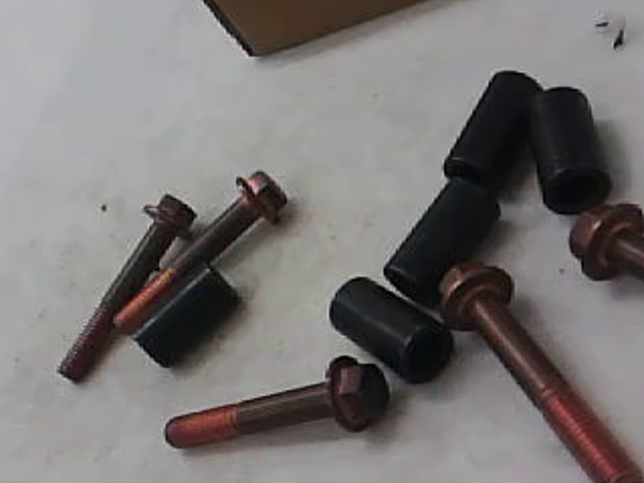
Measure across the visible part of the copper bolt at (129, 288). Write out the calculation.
Actual size ≈ 6.8 cm
Opposite edges: (80, 381), (176, 201)
Apparent size = √((176 − 80)² + (381 − 201)²) = 204 px
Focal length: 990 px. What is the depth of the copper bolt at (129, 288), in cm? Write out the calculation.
Depth = focal length × actual size / apparent size = 990 × 6.8 / 204 = 33.0 cm
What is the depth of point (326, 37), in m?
0.360
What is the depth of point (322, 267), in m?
0.295
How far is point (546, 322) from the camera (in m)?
0.245
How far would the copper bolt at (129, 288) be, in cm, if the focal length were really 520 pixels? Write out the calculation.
Depth = focal length × actual size / apparent size = 520 × 6.8 / 204 = 17.3 cm
